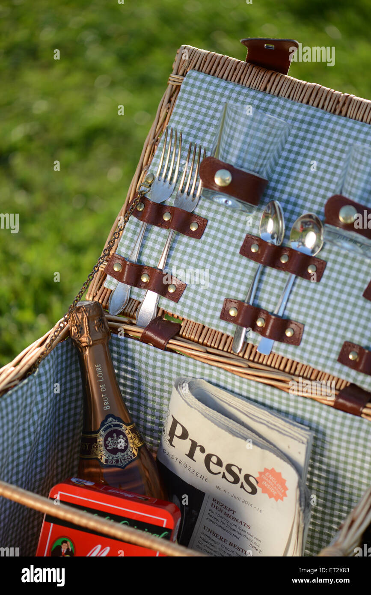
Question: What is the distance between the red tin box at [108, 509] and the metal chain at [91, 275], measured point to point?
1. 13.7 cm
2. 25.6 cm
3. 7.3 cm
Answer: 2. 25.6 cm

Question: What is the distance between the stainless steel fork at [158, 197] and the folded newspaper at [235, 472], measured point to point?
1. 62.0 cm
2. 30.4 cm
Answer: 2. 30.4 cm

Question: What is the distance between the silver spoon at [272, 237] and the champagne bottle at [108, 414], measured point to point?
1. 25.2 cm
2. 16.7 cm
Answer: 1. 25.2 cm

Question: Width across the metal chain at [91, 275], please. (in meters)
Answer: 0.004 m.

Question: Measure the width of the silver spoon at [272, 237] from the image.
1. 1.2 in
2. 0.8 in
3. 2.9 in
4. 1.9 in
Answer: 1. 1.2 in

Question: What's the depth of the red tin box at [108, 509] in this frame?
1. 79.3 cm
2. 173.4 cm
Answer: 1. 79.3 cm

